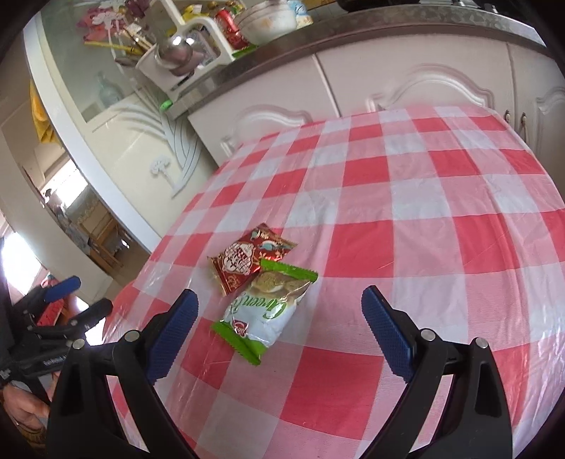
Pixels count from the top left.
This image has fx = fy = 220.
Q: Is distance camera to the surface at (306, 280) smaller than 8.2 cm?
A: no
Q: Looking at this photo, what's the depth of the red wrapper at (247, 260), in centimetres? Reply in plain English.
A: Relative to the camera, the red wrapper at (247, 260) sits at a depth of 19.5 cm.
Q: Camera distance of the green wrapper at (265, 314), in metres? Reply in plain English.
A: In this image, the depth of the green wrapper at (265, 314) is roughly 0.138 m.
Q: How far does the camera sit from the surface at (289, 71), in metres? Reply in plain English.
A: The estimated depth of the surface at (289, 71) from the camera is 0.347 m.
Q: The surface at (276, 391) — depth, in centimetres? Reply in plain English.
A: Relative to the camera, the surface at (276, 391) sits at a depth of 11.7 cm.
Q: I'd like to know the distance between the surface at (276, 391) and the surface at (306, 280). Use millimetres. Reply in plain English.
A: From the surface at (276, 391) to the surface at (306, 280) it is 84 mm.
